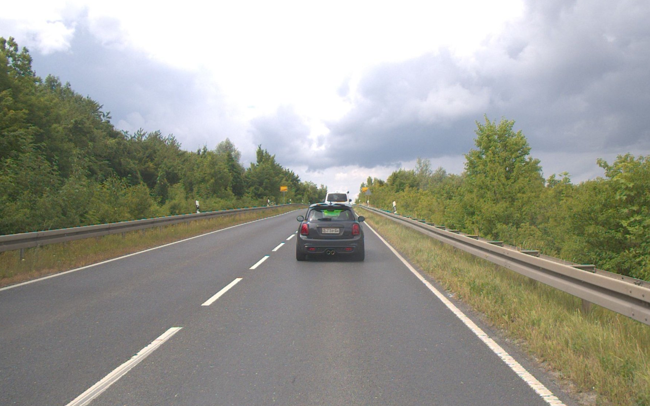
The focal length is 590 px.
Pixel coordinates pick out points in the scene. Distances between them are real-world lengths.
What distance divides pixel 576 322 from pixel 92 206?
2133 centimetres

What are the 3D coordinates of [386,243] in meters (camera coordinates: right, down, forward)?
(2.14, 1.35, 20.56)

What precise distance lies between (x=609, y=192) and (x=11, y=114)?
2742 centimetres

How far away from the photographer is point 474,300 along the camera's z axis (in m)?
8.79

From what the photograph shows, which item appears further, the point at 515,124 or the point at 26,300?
the point at 515,124

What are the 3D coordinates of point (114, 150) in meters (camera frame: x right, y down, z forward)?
(-21.30, -5.11, 60.52)

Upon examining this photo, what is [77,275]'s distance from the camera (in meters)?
11.9

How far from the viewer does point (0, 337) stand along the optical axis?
6.63 meters

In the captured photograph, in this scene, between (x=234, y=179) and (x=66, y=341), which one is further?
(x=234, y=179)

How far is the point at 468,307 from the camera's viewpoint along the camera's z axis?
336 inches

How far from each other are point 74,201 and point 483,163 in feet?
47.6

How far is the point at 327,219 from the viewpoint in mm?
14349

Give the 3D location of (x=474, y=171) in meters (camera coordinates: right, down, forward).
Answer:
(5.50, -1.10, 21.64)

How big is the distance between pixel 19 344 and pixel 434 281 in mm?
7287

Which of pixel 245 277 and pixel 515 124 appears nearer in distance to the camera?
pixel 245 277

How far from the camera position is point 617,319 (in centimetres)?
568

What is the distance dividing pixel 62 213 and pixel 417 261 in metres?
11.0

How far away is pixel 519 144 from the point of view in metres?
21.2

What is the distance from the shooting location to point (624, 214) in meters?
9.57

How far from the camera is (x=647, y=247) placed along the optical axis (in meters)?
9.05

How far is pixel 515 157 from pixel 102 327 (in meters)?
14.6

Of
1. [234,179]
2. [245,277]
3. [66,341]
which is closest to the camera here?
[66,341]

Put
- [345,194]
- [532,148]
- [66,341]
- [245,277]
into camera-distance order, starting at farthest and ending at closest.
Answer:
1. [345,194]
2. [532,148]
3. [245,277]
4. [66,341]
